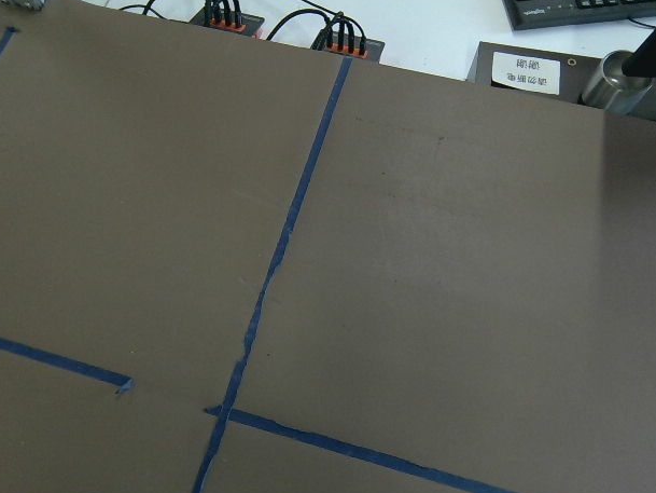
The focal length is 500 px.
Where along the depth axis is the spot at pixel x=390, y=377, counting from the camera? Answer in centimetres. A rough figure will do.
Close to 44 cm.
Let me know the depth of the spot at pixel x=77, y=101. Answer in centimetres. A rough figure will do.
Approximately 55 cm.
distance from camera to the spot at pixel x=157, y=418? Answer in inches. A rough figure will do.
Roughly 17 in.
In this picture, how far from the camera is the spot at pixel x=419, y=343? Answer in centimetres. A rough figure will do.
That's 45 cm.
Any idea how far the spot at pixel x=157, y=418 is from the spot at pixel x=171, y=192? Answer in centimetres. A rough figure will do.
approx 22 cm
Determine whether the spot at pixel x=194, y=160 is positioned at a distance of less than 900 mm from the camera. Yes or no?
yes
